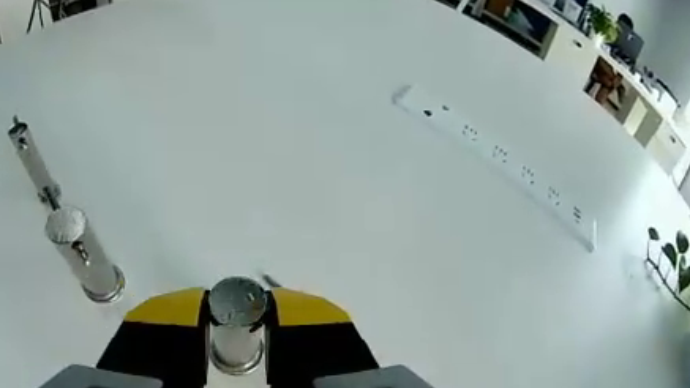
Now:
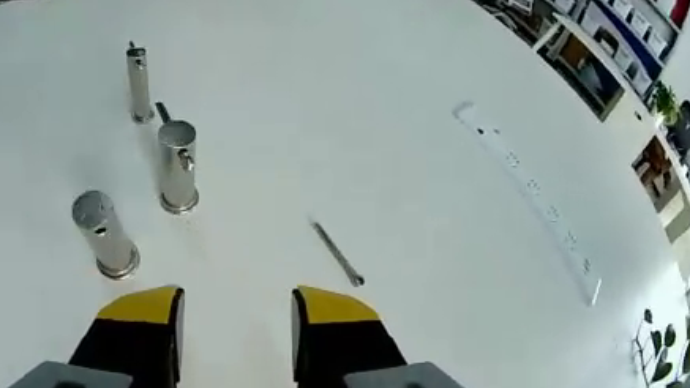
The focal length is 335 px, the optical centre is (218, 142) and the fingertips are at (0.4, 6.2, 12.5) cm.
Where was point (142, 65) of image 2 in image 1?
[27, 143]
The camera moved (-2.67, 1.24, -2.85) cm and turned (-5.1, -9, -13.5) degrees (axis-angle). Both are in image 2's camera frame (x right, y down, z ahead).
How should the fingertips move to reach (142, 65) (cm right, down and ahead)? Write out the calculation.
In image 1: (27, 143)
Lens distortion: too large to triangulate
Depth by eye ≈ 22.0 cm
Right of the camera ≈ -5.2 cm
Down from the camera ≈ -5.3 cm
Offset = (right, down, depth) - fingertips = (-5.2, -5.3, 22.0) - (0.4, 6.2, 12.5) = (-5.6, -11.5, 9.5) cm
Between the fingers? no
